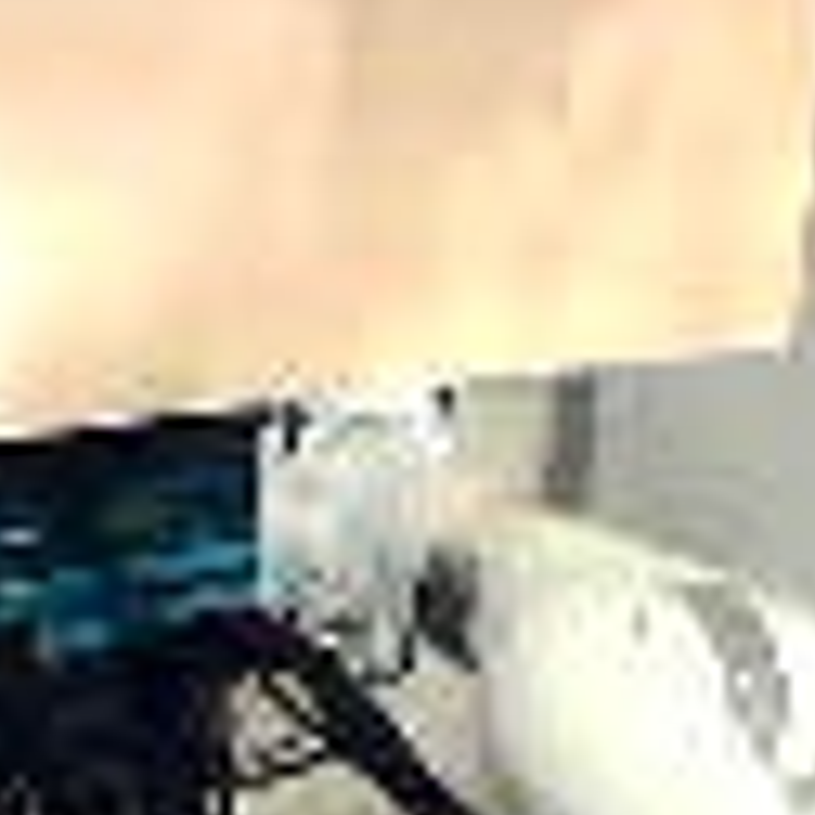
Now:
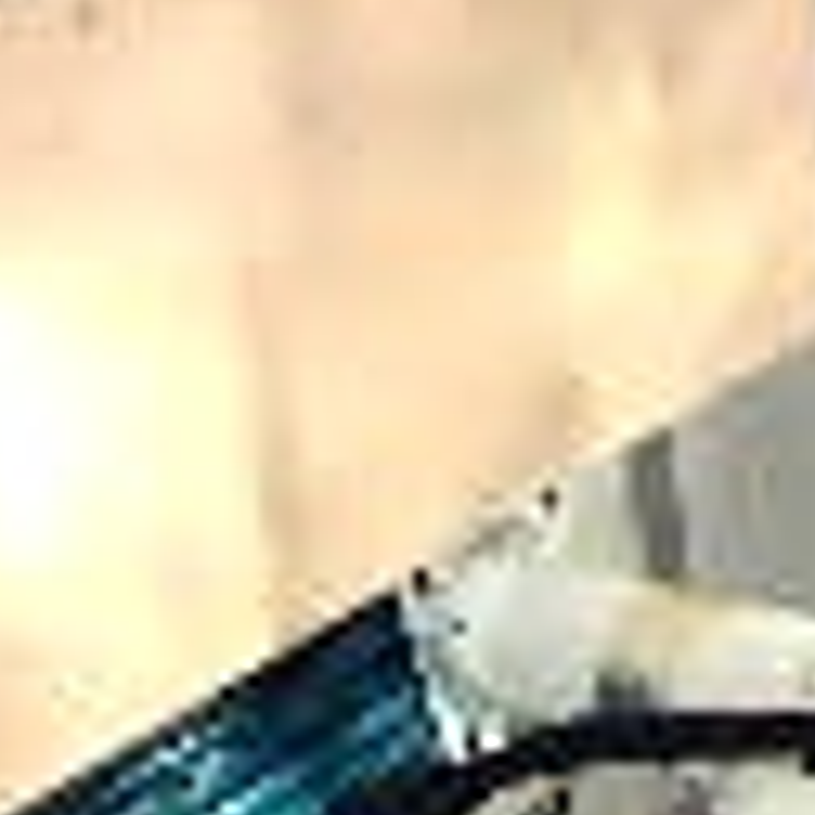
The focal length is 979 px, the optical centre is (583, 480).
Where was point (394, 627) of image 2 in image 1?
[248, 465]
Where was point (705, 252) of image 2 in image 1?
[652, 231]
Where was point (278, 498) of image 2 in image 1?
[173, 276]
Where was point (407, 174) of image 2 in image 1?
[391, 38]
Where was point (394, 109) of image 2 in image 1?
out of view
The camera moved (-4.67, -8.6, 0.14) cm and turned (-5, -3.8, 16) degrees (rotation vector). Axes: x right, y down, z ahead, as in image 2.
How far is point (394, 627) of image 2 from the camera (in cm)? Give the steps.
Match in image 1: (248, 465)
Lens distortion: too large to triangulate
Depth ≈ 53.1 cm
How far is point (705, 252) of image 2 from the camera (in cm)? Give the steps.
Match in image 1: (652, 231)
Lens distortion: small
Without the rotation = (652, 231) rotated by (5, 3.8, -16) degrees = (634, 118)
Parallax in y = 118 − 252 = -134 px
Pixels from centre = 118 − 480 = -362 px
Depth = (focal length × move down − pixels from centre × move ahead) ÷ parallax = (979 × (-8.6) − (-362) × 0.14) ÷ (-134) = (-8419.4 − (-50.68)) ÷ (-134) = -8368.72 ÷ (-134) = 62.5 cm
